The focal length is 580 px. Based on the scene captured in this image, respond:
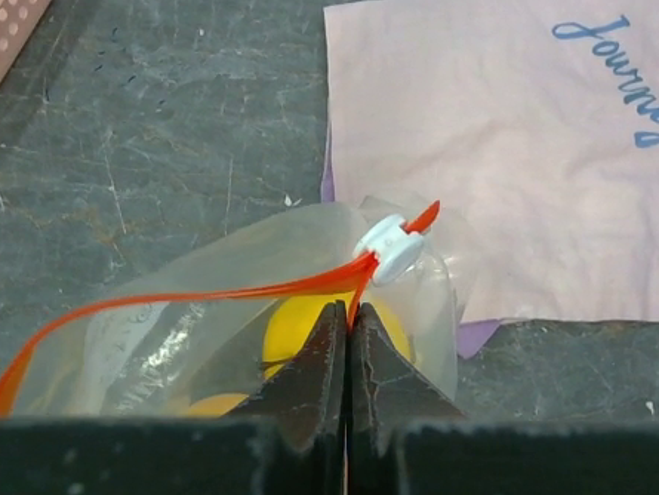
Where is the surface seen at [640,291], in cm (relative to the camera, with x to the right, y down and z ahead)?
(21.5, 3.0, 38.8)

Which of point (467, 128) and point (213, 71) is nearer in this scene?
point (467, 128)

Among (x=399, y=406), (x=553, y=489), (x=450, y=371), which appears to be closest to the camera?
(x=553, y=489)

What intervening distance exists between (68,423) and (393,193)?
383 millimetres

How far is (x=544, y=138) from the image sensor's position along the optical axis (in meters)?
0.406

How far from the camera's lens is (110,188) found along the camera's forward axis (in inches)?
16.54

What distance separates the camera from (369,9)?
445 mm

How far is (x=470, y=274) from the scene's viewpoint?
391mm

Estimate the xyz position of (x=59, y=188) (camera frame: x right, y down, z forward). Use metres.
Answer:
(-0.192, -0.042, 0.420)

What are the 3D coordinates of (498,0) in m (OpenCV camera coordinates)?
(0.130, -0.190, 0.438)

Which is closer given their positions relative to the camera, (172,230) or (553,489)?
(553,489)

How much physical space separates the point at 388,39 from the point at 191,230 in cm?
20.4

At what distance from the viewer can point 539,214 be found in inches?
15.79

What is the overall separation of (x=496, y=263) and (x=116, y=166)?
28.0 centimetres

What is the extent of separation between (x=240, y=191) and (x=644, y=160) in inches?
11.48

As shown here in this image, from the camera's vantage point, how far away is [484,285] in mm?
387

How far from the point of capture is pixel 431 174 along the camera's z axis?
41.1cm

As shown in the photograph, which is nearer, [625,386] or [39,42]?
[625,386]

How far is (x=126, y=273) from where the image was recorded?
403mm

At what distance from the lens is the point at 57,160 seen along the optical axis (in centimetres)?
42.6

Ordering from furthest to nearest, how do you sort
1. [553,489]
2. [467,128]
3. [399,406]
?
[467,128]
[399,406]
[553,489]

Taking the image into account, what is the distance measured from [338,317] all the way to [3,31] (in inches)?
16.11

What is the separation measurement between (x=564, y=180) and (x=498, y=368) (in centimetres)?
14.1
